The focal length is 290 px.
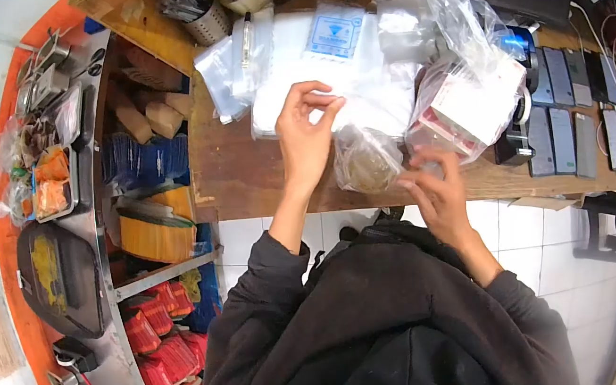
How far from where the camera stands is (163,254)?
123.4 cm

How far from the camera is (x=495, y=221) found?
1.264m

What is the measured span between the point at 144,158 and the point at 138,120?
213 millimetres

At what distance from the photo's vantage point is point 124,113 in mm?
1284

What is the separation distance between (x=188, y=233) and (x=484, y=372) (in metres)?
1.329

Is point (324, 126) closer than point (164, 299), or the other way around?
point (324, 126)

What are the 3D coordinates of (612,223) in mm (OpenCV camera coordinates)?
(2006, 151, 1116)

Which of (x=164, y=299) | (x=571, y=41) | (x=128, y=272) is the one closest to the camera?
(x=571, y=41)

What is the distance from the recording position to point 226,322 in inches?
13.05

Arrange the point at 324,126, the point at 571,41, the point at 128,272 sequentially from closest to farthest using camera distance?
1. the point at 324,126
2. the point at 571,41
3. the point at 128,272

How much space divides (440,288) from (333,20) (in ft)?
1.878

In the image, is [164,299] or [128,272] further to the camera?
[128,272]

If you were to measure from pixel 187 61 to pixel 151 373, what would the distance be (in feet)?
4.042

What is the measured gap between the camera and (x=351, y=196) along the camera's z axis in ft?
1.938

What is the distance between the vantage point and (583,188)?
1.588 ft

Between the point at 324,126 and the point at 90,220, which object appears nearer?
the point at 324,126

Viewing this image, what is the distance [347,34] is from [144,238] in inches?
47.81

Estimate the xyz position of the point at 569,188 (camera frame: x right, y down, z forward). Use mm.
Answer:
(623, -26, 490)

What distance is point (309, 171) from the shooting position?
0.345m

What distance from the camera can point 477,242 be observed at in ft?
1.090

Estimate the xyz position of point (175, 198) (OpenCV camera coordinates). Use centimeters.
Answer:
(-64.2, 2.0, 130.8)

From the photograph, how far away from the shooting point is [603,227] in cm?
116.4

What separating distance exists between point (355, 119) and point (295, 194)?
305 millimetres
